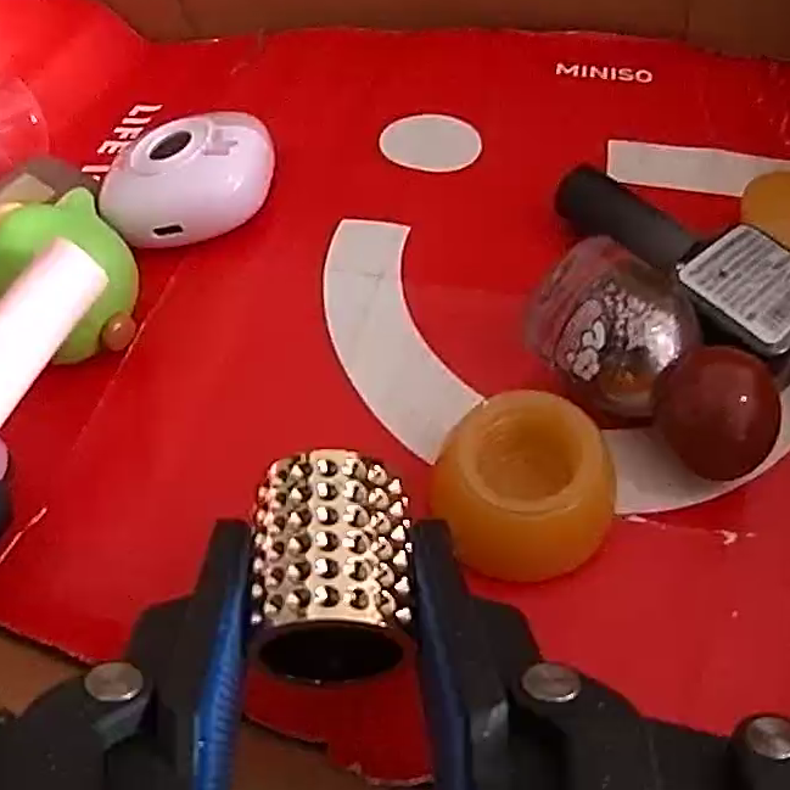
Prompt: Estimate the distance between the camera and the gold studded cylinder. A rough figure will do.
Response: Approx. 0.10 metres.

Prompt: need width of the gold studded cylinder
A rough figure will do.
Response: Approx. 0.02 metres.

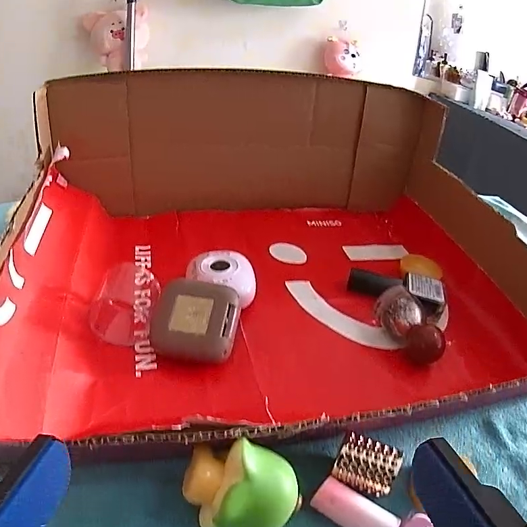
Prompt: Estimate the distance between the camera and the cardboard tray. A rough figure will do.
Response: Approx. 0.35 metres.

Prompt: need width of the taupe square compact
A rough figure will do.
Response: Approx. 0.05 metres.

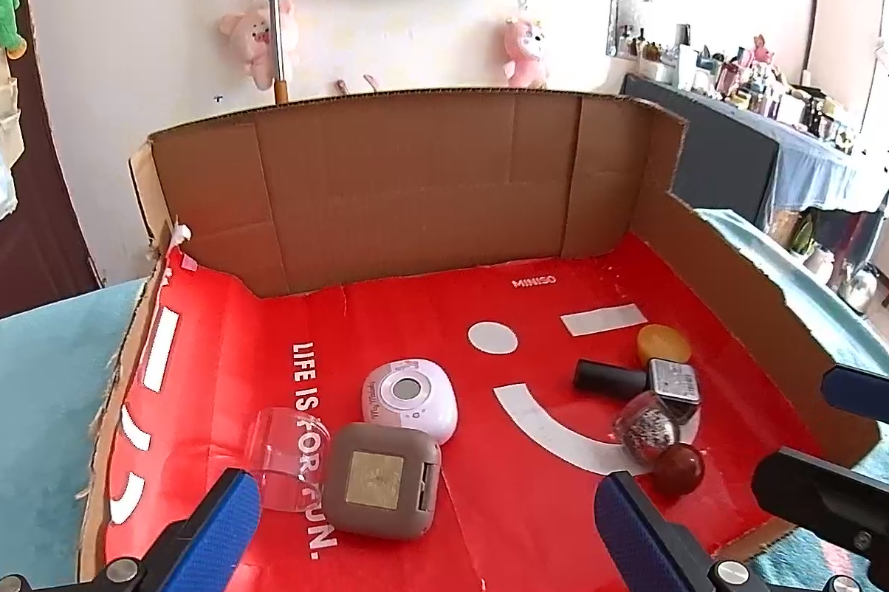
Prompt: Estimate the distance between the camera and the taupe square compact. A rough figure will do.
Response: Approx. 0.19 metres.

